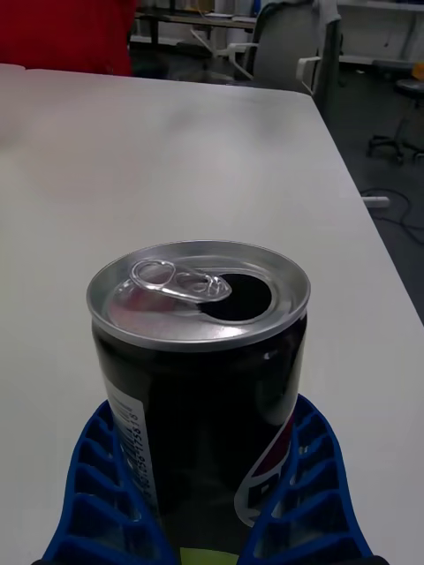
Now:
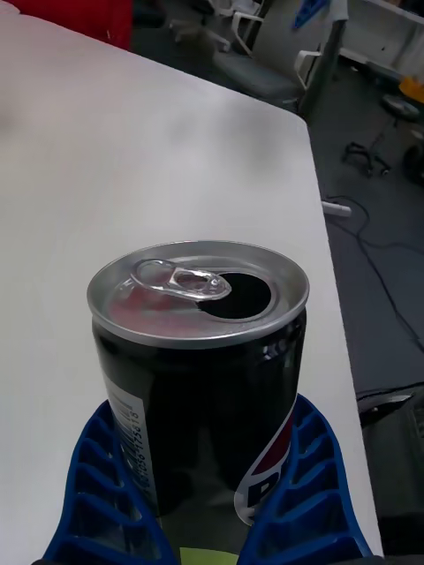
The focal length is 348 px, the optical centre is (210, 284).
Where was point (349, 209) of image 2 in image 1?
[386, 199]
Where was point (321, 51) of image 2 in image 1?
[320, 55]
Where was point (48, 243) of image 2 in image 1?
[46, 221]
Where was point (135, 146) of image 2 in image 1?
[134, 138]
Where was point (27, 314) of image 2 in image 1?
[23, 280]
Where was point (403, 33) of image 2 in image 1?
[403, 24]
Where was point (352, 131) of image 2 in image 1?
[372, 126]
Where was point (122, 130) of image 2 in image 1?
[120, 129]
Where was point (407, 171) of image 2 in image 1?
out of view
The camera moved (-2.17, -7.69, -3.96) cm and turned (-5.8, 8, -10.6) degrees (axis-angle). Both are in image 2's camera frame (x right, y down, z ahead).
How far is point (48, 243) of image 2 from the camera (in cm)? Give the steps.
In image 1: (46, 221)
Lens distortion: small
Corrected for the turn = (46, 221) rotated by (5.8, -8, 10.6) degrees = (-4, 140)
Shift in y = 140 - 243 = -103 px
Pixels from centre = 140 - 284 = -144 px
Depth = (focal length × move down - pixels from centre × move ahead) / shift = (348 × (-7.69) - (-144) × (-3.96)) / (-103) = (-2676.12 - 570.24) / (-103) = -3246.36 / (-103) = 31.5 cm
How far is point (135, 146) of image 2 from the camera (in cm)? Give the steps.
In image 1: (134, 138)
Lens distortion: small
Corrected for the turn = (134, 138) rotated by (5.8, -8, 10.6) degrees = (111, 71)
Shift in y = 71 - 146 = -75 px
Pixels from centre = 71 - 284 = -213 px
Depth = (focal length × move down - pixels from centre × move ahead) / shift = (348 × (-7.69) - (-213) × (-3.96)) / (-75) = (-2676.12 - 843.48) / (-75) = -3519.6 / (-75) = 46.9 cm
